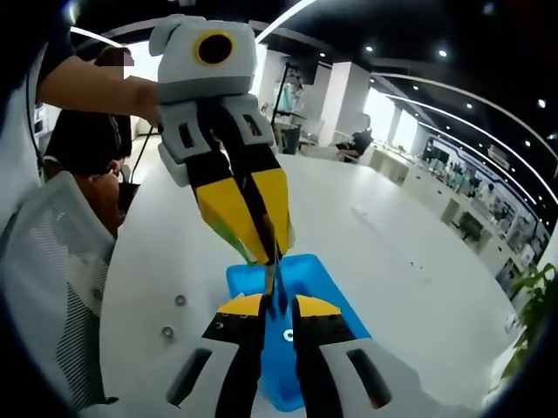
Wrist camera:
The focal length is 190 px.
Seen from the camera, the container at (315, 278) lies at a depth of 23.6 cm.
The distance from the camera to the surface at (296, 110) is 179.6 cm.
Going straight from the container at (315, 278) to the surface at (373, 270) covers 15.8 cm.
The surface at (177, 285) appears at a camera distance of 20.9 cm.
